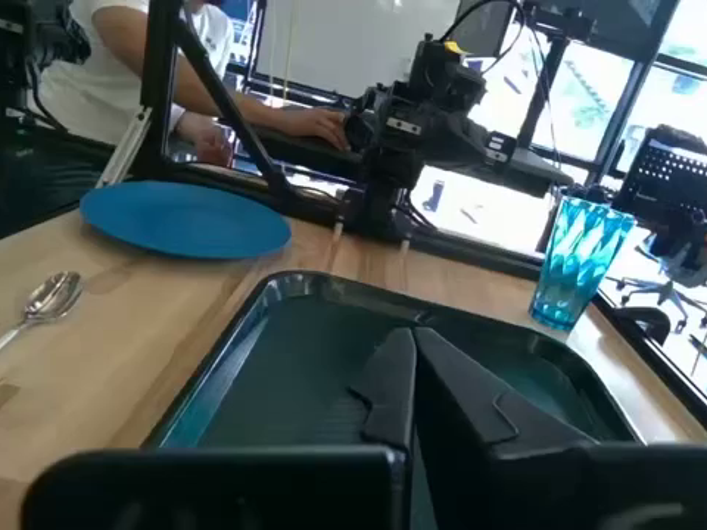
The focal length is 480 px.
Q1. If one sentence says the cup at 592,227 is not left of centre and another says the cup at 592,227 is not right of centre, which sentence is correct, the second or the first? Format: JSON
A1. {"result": "the first"}

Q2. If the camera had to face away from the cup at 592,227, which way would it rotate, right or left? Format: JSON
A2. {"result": "left"}

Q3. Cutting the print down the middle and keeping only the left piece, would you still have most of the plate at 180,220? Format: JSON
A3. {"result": "yes"}

